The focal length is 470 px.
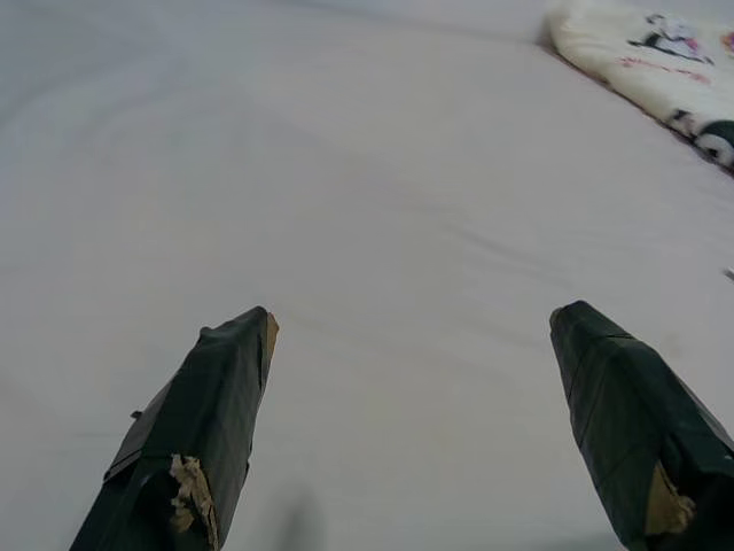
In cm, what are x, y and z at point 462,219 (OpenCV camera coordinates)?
(8.1, -4.2, 40.1)

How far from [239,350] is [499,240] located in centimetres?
33.8

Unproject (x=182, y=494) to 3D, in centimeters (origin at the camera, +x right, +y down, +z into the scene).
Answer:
(-2.6, 3.1, 6.4)

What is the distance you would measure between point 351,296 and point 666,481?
24.0 centimetres

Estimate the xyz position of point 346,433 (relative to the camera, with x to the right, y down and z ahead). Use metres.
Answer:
(-0.010, 0.080, 0.228)

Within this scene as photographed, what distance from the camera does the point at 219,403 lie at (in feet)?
0.235

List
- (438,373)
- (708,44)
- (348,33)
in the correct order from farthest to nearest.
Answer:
1. (708,44)
2. (348,33)
3. (438,373)

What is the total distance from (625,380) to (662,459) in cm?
1.3

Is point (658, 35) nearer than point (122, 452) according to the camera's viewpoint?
No

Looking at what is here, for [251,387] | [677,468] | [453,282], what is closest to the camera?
[677,468]

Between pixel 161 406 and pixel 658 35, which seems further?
pixel 658 35

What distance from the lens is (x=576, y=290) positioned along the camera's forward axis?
14.34 inches

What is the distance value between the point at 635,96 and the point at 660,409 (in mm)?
899

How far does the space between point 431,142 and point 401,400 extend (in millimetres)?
327

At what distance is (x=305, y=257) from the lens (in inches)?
12.50

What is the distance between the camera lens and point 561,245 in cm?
40.9

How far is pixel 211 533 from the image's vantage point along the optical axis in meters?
0.069

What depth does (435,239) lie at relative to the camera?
0.371 metres

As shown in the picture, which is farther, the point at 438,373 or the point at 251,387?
the point at 438,373

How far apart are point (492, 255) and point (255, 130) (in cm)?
24.1

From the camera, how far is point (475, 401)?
0.260 m

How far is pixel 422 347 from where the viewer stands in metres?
0.282

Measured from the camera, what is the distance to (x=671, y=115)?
740 mm
